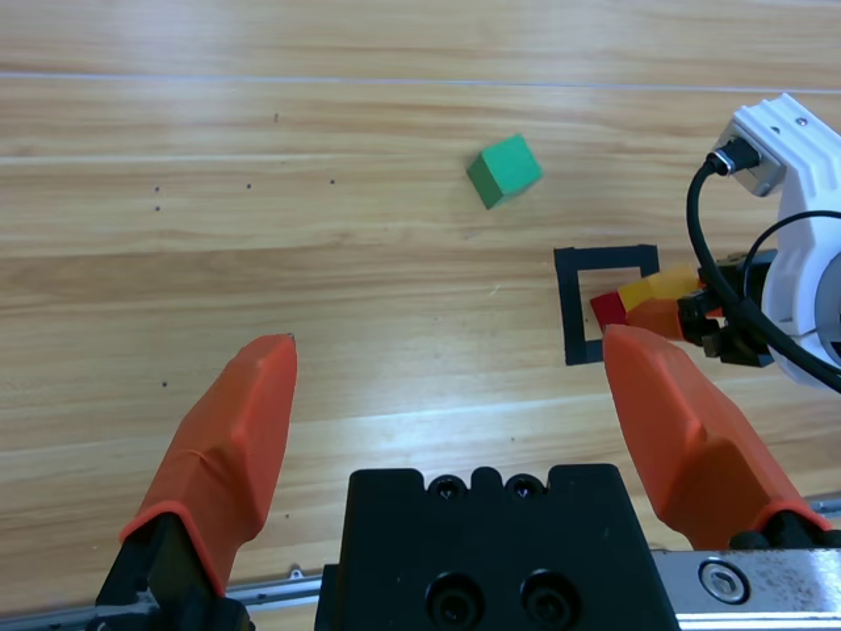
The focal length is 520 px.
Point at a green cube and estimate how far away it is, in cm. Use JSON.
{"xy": [506, 167], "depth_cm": 41.4}
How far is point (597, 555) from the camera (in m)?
0.064
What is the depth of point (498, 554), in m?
0.066
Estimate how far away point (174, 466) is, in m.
0.090
